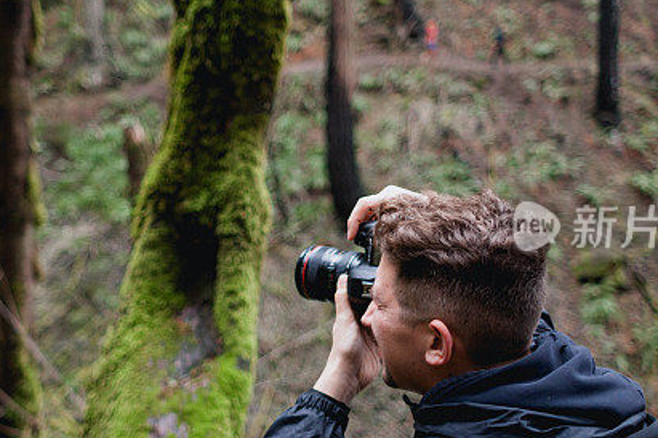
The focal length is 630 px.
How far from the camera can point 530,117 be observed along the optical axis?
1285 centimetres

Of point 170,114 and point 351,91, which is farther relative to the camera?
point 351,91

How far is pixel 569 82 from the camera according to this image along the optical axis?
13523 millimetres

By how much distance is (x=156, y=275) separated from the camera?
261cm

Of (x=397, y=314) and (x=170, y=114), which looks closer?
(x=397, y=314)

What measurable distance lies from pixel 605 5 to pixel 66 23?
11558 millimetres

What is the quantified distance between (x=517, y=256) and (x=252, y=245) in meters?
1.45

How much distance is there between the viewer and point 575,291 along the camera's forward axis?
10.0 metres

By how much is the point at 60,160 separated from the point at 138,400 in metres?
10.7

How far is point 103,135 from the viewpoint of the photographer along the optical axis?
12215 millimetres

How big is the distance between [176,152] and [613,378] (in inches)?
74.1

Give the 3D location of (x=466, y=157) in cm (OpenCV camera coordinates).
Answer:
(241, -111, 1195)

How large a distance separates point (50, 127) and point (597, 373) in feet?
41.6

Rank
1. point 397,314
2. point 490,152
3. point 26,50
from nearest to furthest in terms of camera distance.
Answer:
point 397,314
point 26,50
point 490,152

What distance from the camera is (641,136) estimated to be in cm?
1235

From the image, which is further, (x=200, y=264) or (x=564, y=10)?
(x=564, y=10)

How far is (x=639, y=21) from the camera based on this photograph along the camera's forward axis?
48.5ft

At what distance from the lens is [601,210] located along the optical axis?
1101cm

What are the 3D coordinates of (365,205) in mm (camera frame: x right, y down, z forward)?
(101, -41, 1959)

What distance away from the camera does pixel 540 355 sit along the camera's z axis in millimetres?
1395

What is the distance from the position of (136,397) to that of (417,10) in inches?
566

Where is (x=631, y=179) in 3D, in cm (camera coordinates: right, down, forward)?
(497, -65, 1153)

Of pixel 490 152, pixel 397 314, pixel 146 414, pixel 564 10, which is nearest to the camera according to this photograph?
pixel 397 314
